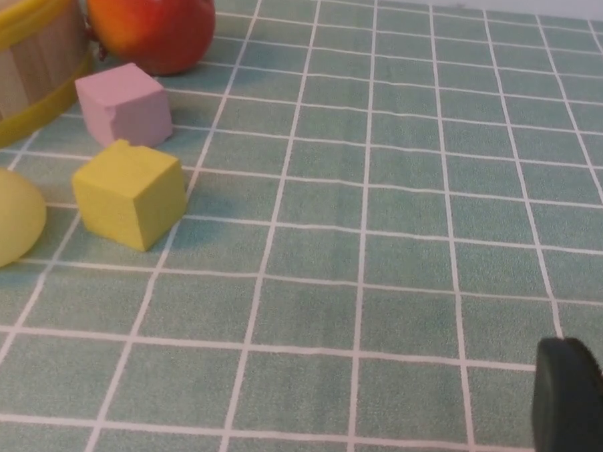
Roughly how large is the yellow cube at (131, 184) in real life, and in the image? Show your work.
Actual size ≈ 4.8 cm
Opposite edges: (111, 239), (146, 147)
Size in pixels = sqrt((146 - 111)^2 + (239 - 147)^2) = 98 px
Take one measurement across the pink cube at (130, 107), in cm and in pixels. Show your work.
Actual size ≈ 4.9 cm
Opposite edges: (84, 119), (167, 98)
Size in pixels = sqrt((167 - 84)^2 + (119 - 98)^2) = 86 px
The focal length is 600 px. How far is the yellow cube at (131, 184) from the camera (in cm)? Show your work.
Distance = focal length * actual size / size in pixels = 600 * 4.8 / 98 = 29.4 cm
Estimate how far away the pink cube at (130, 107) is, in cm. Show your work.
Distance = focal length * actual size / size in pixels = 600 * 4.9 / 86 = 34.2 cm
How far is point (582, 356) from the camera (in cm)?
9.8
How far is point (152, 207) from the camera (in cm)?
29.0
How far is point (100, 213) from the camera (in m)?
0.290
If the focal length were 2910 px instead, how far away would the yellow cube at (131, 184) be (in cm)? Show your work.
Distance = focal length * actual size / size in pixels = 2910 * 4.8 / 98 = 142.5 cm
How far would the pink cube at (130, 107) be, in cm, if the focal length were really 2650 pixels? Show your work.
Distance = focal length * actual size / size in pixels = 2650 * 4.9 / 86 = 151.0 cm
